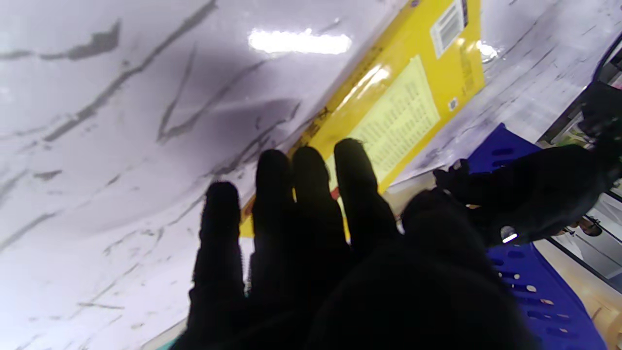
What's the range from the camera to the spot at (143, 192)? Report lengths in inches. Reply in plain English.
Depth: 4.7 inches.
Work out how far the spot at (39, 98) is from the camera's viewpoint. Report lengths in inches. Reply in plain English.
Depth: 3.1 inches.
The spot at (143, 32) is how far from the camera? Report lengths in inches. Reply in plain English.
Close to 3.3 inches.
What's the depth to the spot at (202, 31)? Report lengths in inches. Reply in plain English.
Maybe 3.8 inches.
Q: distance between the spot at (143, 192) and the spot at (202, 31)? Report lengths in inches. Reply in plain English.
Estimated: 2.9 inches.
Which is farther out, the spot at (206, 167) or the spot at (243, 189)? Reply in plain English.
the spot at (243, 189)
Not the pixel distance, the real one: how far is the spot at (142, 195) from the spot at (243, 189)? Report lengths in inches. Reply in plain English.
They're about 2.2 inches apart.
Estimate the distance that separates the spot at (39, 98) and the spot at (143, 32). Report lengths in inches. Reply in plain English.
~1.4 inches
